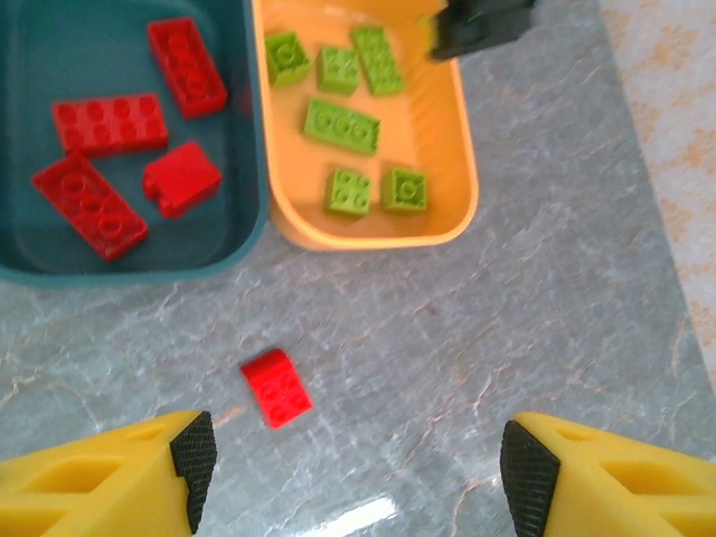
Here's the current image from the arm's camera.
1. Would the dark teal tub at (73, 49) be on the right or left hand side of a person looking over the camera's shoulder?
Left
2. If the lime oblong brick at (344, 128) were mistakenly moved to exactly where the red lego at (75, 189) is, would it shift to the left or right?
Left
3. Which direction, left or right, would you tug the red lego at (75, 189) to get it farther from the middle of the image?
Left
